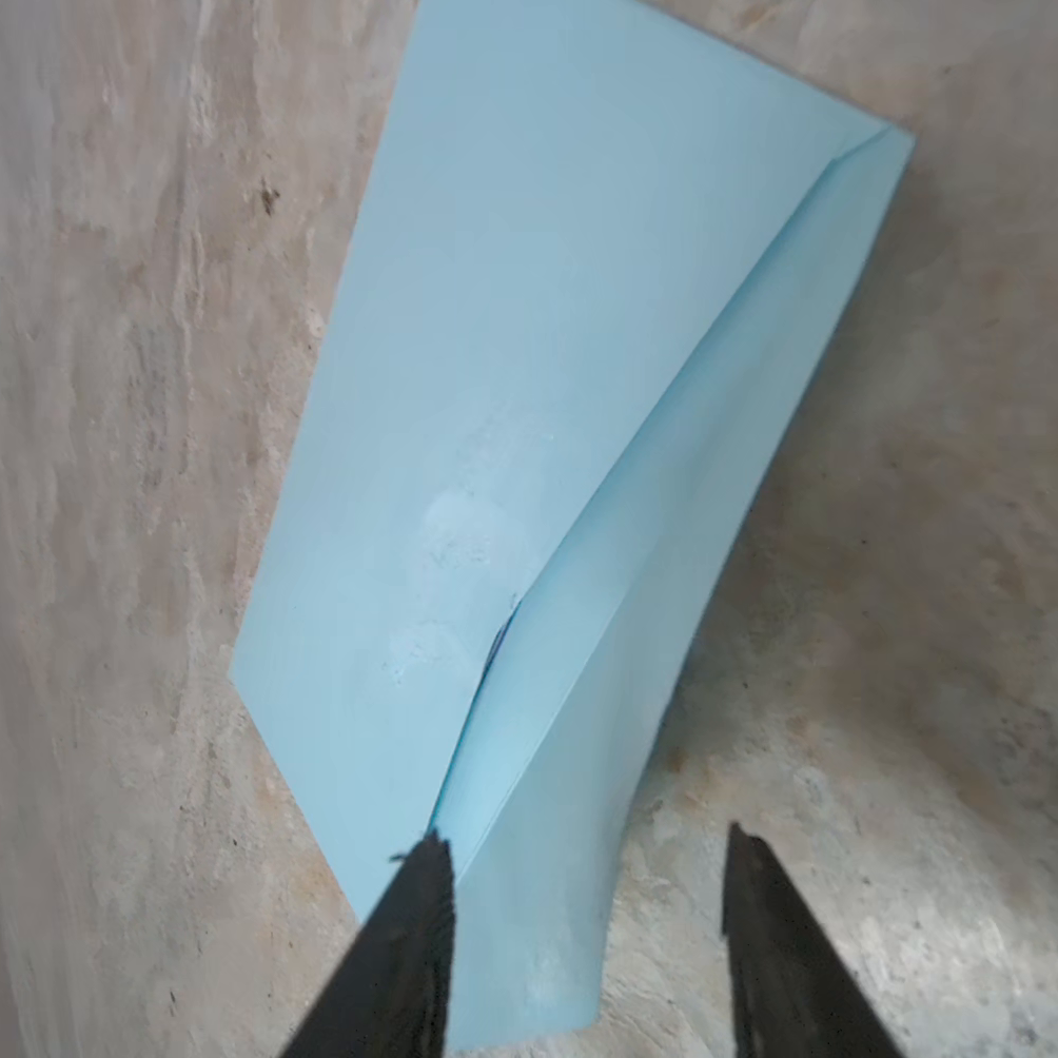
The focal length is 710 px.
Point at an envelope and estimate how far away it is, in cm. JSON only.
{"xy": [621, 212], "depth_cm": 12.9}
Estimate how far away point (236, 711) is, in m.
0.248
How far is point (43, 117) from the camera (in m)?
0.320
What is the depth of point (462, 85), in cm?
15.2
